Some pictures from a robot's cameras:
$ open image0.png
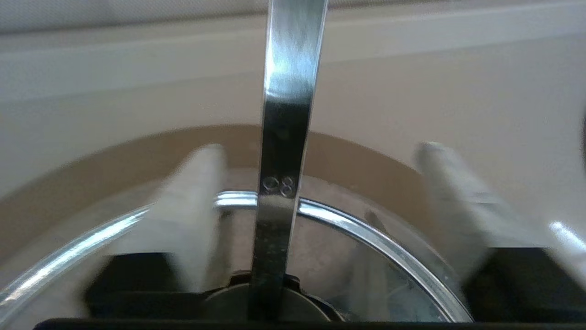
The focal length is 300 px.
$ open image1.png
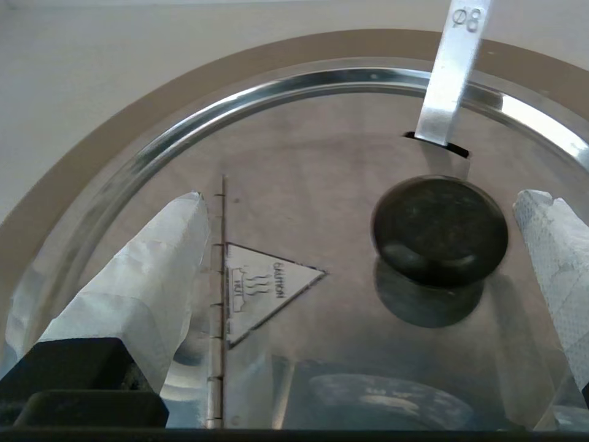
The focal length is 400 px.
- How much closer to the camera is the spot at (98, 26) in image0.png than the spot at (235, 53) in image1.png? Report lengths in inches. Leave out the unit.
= 2.6
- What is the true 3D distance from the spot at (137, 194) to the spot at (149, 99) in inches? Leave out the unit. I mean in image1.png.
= 2.6
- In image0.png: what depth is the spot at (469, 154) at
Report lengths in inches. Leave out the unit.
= 7.6
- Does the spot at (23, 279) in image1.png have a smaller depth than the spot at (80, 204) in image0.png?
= no
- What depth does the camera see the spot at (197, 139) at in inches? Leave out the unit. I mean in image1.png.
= 8.1
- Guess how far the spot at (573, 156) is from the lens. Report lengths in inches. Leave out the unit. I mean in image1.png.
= 6.4
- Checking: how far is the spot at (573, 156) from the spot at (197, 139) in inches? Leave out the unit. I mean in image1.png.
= 6.9
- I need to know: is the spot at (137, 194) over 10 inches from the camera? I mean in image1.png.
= no
